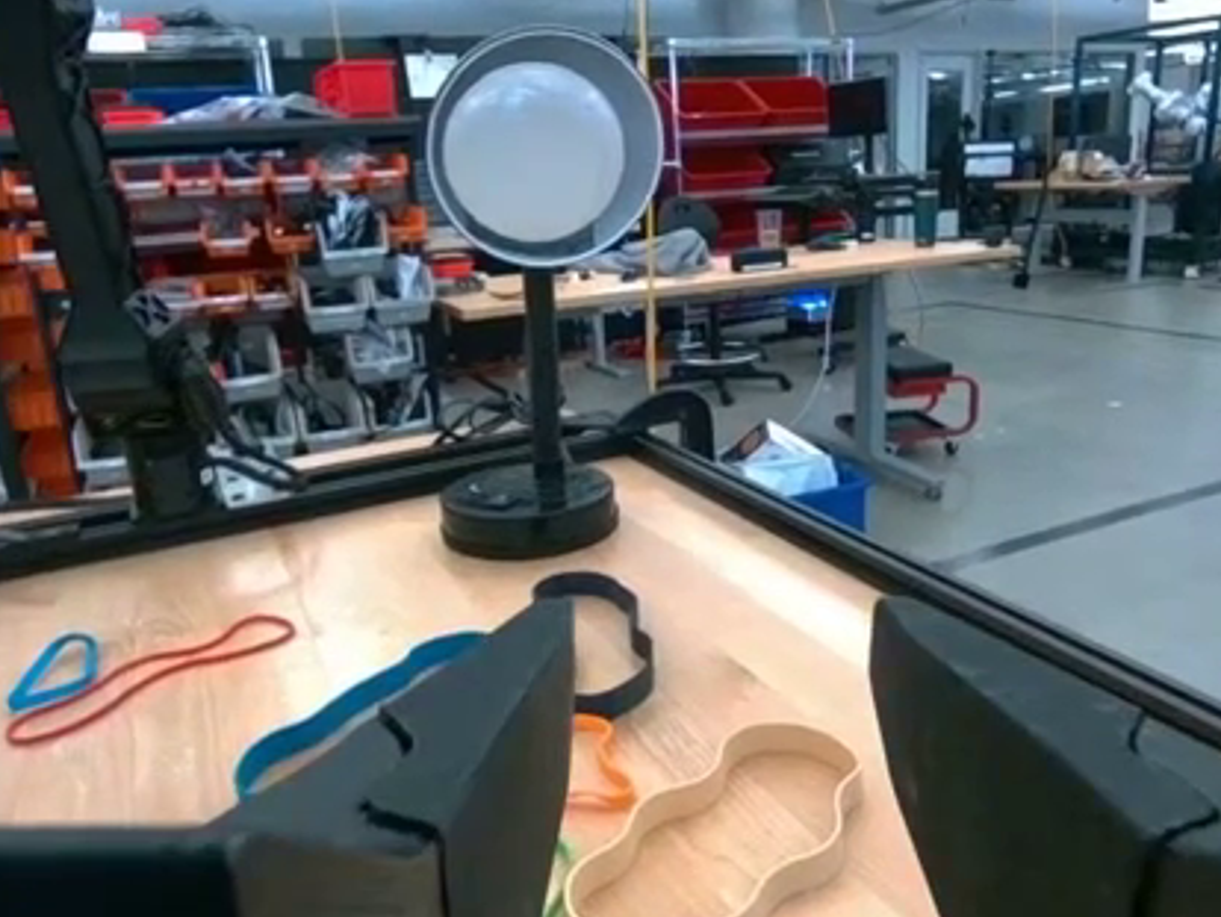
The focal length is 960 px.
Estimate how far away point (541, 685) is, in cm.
8.4
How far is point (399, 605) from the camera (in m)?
0.577
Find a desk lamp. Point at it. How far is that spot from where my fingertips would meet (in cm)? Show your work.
Where the fingertips would meet: pixel (720, 633), depth ≈ 10.9 cm
Desk lamp: pixel (547, 125), depth ≈ 49.1 cm
Ahead = object depth − fingertip depth = 49.1 − 10.9 = 38.2 cm
Right of the fingertips ≈ -5.1 cm
Down from the fingertips ≈ -19.5 cm
Straight-line distance = √(ahead² + right² + down²) = √(38.2² + (-5.1)² + (-19.5)²) = 43.2 cm
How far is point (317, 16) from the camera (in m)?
4.590
